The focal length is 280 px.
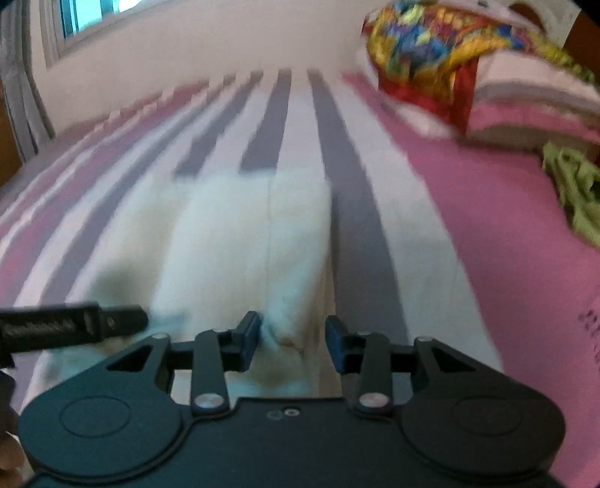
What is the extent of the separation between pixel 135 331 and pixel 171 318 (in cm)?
2.9

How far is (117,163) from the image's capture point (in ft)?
1.34

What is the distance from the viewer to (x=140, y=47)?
2.449ft

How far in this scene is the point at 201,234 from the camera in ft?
0.65

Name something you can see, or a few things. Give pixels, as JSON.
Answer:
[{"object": "crumpled green cloth", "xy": [574, 187]}]

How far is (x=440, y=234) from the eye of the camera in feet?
0.74

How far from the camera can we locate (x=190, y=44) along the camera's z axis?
2.558 ft

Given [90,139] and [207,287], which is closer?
[207,287]

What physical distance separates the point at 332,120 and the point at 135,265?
0.40 m

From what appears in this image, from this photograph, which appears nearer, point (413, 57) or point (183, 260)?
point (183, 260)

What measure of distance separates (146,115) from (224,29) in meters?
0.47

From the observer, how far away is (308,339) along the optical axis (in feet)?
0.44

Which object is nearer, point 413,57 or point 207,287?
point 207,287

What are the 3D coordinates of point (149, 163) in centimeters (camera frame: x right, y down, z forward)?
(-23.2, -14.6, 38.1)

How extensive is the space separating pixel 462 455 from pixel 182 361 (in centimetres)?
8.5

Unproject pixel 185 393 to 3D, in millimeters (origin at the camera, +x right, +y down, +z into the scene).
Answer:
(-59, 74, 128)

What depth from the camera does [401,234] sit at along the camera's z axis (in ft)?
0.75

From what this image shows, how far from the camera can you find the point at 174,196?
0.23 metres
